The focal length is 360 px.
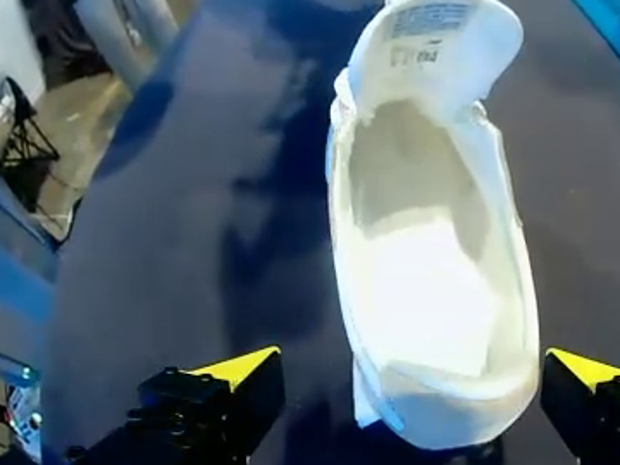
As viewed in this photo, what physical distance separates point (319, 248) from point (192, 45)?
1.228ft

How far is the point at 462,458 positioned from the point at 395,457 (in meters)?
0.040

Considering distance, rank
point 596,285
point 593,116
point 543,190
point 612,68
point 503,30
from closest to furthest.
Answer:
1. point 503,30
2. point 596,285
3. point 543,190
4. point 593,116
5. point 612,68

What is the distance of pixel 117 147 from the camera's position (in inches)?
14.18

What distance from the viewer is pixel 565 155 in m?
0.252

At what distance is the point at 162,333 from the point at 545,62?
46.5 centimetres

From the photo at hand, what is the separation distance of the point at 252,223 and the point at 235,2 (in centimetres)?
43.1

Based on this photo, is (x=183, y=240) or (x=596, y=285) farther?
(x=183, y=240)

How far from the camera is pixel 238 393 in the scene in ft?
0.282

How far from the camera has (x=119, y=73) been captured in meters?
1.276

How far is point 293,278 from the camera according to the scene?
24.6 centimetres

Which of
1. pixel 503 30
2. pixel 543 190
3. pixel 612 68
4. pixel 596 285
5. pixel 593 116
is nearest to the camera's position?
pixel 503 30

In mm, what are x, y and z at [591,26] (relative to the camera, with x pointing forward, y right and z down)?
(354, 396, -320)

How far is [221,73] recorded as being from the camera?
0.388 metres

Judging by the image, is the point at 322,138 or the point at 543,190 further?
the point at 322,138

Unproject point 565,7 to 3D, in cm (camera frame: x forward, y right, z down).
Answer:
(38.6, 37.7, -36.9)

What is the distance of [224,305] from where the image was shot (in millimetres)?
247

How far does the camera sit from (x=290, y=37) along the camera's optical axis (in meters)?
0.404

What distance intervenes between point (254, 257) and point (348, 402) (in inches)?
4.67

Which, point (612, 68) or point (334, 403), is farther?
point (612, 68)

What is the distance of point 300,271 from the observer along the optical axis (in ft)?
0.814

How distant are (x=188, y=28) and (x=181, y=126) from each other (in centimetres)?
24.4

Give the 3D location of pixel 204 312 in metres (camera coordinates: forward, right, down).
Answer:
(0.247, -0.078, 0.055)
